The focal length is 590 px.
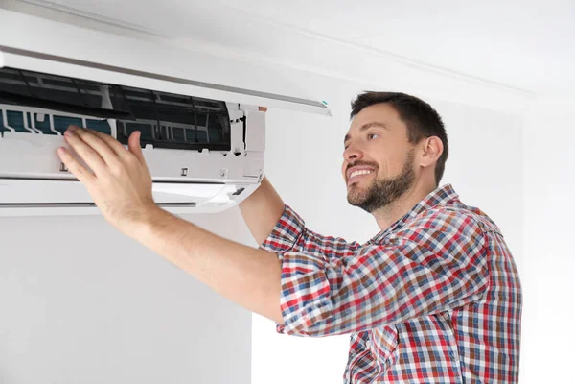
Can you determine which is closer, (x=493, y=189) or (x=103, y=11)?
(x=103, y=11)

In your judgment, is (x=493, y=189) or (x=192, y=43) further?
(x=493, y=189)

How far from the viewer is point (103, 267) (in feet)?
4.81

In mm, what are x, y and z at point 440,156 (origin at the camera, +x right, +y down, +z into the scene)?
(385, -91, 1487)

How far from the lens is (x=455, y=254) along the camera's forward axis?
3.34 ft

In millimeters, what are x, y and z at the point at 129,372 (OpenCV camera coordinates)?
(-404, 462, 1510)

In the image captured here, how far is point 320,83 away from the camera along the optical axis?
1957 mm

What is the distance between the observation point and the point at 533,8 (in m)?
1.50

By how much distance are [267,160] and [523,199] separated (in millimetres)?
1711

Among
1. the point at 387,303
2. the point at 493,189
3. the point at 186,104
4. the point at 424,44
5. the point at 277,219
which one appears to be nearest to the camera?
the point at 387,303

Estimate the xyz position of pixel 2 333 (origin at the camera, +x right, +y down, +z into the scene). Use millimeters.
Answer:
(-619, 307, 1281)

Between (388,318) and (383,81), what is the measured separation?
53.7 inches

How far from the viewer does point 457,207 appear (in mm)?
1243

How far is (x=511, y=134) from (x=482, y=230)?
1.94m

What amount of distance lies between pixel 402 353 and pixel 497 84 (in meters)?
1.61

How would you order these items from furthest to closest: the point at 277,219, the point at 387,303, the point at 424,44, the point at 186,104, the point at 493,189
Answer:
the point at 493,189, the point at 424,44, the point at 277,219, the point at 186,104, the point at 387,303

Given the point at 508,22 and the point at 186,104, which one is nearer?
the point at 186,104

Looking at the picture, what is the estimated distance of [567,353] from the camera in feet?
9.23

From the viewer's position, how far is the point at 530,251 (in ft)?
9.61

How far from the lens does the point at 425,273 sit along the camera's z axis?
958 millimetres

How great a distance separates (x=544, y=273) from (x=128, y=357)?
2165 millimetres

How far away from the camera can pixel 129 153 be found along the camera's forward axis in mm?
981

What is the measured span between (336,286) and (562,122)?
2.34 m
